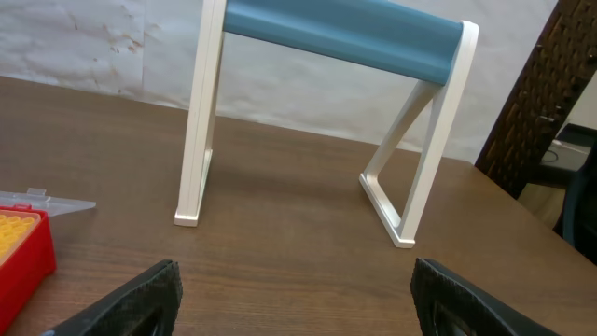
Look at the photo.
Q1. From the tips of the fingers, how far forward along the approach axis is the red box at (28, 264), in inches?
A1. About 3.6 inches

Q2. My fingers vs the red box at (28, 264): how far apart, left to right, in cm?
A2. 20.5 centimetres left

